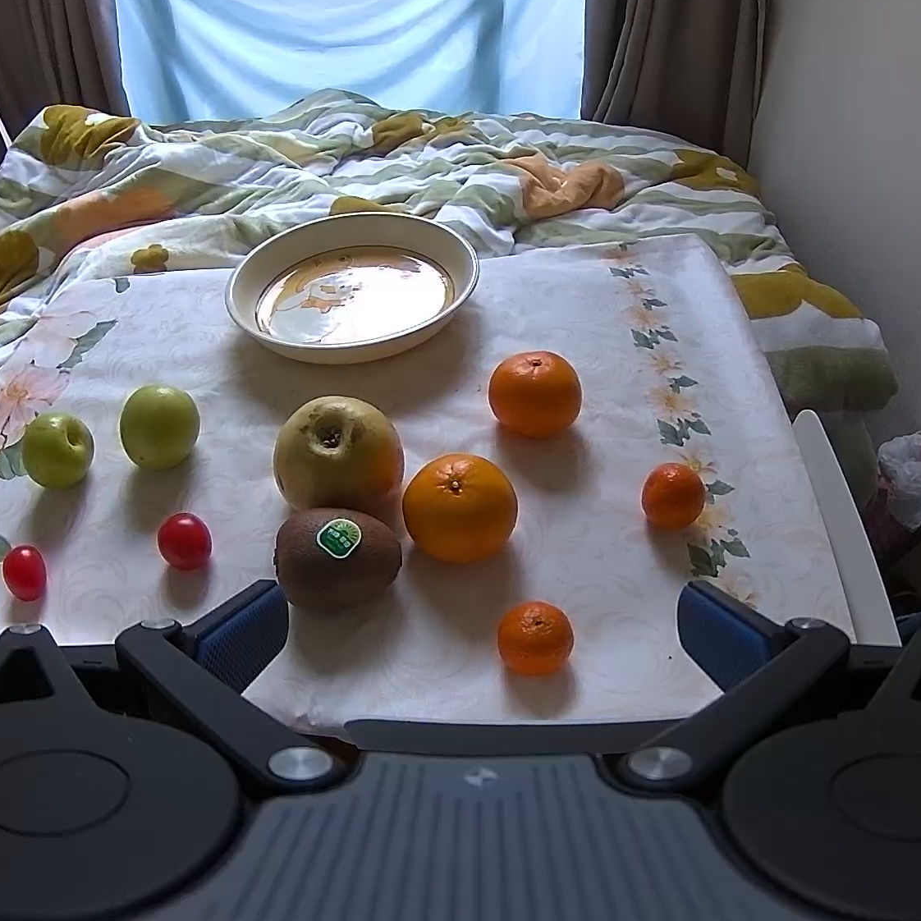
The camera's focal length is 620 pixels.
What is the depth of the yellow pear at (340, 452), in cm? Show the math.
Real span ~ 6.7 cm
Edge pixels: (273, 454), (400, 452)
Apparent span = sqrt((400 - 273)**2 + (454 - 452)**2) = 127 px
Distance = focal length * real span / apparent span = 620 * 6.7 / 127 = 32.7 cm
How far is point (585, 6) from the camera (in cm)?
119.6
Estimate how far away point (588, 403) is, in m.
0.396
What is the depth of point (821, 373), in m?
0.594
